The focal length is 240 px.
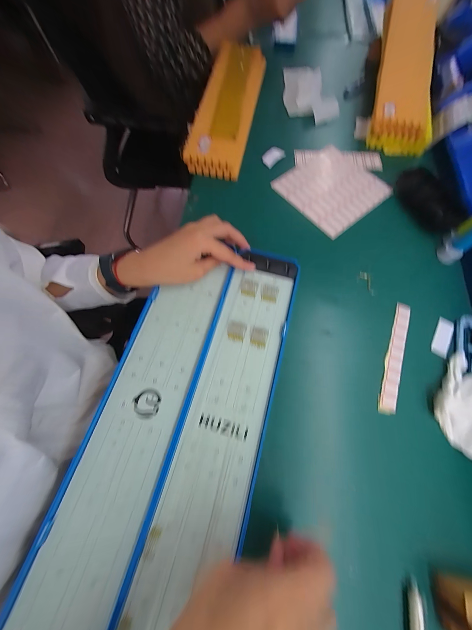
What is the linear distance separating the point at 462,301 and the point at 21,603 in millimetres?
559

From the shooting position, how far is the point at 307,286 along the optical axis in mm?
474

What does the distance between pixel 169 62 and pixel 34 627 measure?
0.905m

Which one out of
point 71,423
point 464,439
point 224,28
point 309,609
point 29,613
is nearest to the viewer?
point 309,609

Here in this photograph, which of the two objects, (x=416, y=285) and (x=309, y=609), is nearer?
(x=309, y=609)

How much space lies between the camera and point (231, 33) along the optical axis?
0.518 meters

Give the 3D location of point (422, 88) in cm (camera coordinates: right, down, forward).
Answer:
(35.1, -42.6, 45.1)

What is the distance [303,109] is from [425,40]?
246mm

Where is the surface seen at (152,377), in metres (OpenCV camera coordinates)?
(-0.096, 0.072, 0.270)

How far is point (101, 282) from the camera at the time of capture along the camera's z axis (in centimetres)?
30.4

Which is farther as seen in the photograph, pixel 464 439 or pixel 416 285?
pixel 416 285

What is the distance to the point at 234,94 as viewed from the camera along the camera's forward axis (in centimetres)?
43.6

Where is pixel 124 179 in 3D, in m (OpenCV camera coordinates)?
(-0.409, -0.493, 0.870)

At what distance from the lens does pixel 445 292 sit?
0.334m

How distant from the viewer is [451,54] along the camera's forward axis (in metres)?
0.453

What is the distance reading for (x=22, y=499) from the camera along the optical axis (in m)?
0.226

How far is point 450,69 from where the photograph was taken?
0.454m

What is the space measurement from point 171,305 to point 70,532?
9.46 inches

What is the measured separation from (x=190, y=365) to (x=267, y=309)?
0.118m

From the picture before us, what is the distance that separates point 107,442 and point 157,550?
106mm

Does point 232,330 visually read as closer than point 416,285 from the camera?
Yes

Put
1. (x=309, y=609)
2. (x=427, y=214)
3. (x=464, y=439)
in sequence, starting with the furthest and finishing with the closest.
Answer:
(x=427, y=214) > (x=464, y=439) > (x=309, y=609)

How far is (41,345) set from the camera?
0.258 metres
